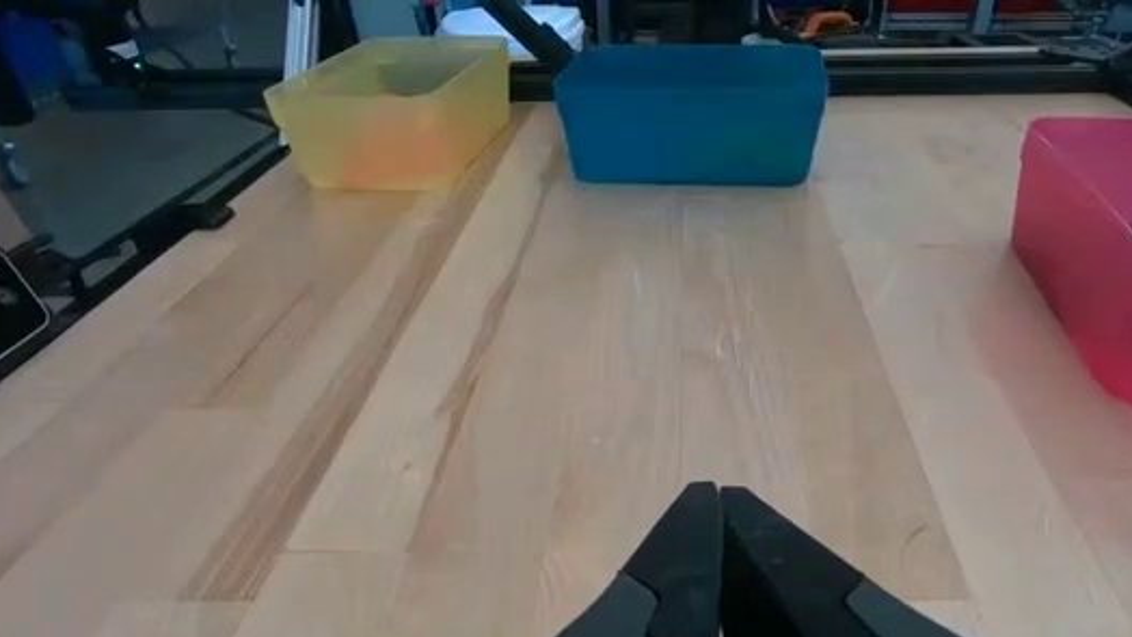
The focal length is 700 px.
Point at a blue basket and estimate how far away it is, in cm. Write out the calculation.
Position in the image: (685, 115)
Opposite edges: (562, 115), (821, 115)
Size in pixels = 821 - 562 = 259 px
Real size ≈ 17.3 cm
Depth = focal length × real size / size in pixels = 700 × 17.3 / 259 = 46.8 cm
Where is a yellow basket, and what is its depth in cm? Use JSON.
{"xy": [392, 115], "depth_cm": 46.5}
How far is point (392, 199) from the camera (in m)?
0.491
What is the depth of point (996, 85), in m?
0.652
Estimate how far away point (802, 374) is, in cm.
32.0
